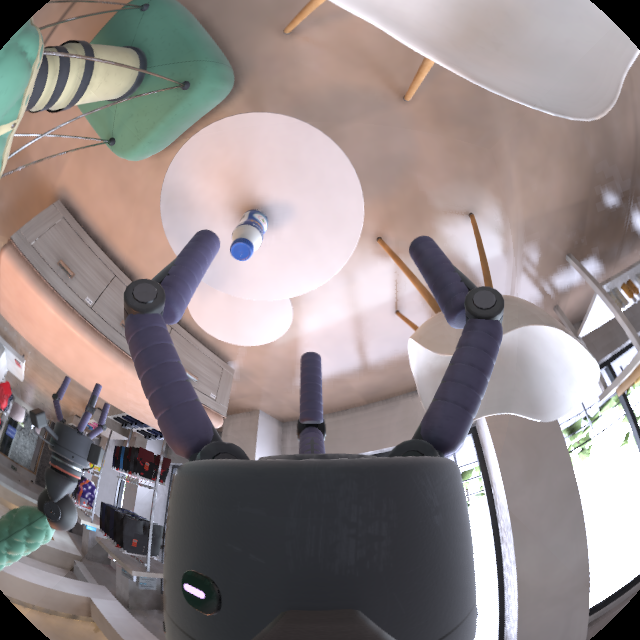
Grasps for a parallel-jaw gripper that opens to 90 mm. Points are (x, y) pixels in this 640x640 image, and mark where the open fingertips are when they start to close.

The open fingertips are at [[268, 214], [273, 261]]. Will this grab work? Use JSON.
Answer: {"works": false, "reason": "misses"}

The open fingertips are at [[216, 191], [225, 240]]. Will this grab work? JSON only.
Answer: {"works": false, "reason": "slips"}

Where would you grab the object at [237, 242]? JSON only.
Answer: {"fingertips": [[217, 237], [274, 239]]}

